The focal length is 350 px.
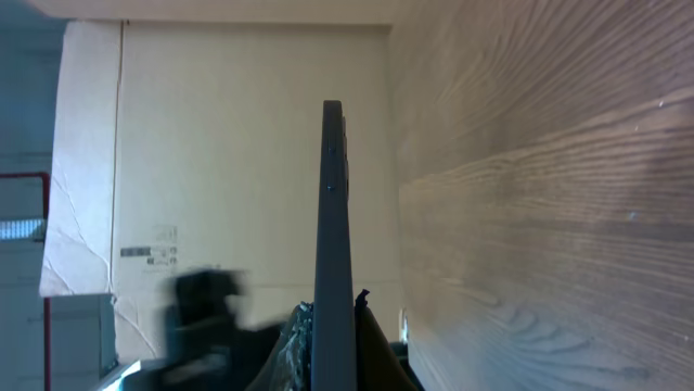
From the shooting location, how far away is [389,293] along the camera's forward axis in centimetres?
85.9

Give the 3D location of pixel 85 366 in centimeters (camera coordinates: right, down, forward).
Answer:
(-203.3, 135.4, 273.7)

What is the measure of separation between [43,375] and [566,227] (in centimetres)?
373.0

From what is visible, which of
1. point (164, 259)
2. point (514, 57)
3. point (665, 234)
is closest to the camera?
point (665, 234)

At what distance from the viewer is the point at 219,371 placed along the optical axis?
0.820 ft

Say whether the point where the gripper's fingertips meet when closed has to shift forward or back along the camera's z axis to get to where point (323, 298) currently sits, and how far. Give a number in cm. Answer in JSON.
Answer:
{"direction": "back", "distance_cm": 2.1}

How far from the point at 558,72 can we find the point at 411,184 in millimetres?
448

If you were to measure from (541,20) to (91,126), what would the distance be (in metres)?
0.93

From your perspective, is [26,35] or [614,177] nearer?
[614,177]

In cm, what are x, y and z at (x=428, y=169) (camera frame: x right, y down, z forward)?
(14.7, -4.1, 61.0)

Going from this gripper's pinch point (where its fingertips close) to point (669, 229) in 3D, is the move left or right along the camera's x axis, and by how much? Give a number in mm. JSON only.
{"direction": "right", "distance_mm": 186}

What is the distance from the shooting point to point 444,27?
520 millimetres

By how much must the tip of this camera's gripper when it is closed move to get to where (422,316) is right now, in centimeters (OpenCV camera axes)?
(15.2, 20.1, 58.3)

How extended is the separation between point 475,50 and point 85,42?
900 mm

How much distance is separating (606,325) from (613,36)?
197 mm

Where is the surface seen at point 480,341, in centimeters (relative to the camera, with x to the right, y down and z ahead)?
(17.1, 18.4, 43.6)

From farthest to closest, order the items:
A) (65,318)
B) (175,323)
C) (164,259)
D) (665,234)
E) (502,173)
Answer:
(65,318), (164,259), (502,173), (175,323), (665,234)

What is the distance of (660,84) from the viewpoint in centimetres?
20.1

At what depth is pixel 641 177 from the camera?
0.707 feet

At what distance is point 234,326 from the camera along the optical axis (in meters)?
0.27

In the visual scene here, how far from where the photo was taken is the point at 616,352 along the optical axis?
9.35 inches

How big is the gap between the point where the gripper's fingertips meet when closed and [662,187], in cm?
21.8

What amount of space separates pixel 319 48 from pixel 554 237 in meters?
0.77

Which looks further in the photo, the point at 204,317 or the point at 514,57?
the point at 514,57

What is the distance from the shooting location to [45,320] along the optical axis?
8.909 ft

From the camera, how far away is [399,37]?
768mm

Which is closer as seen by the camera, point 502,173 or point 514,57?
point 514,57
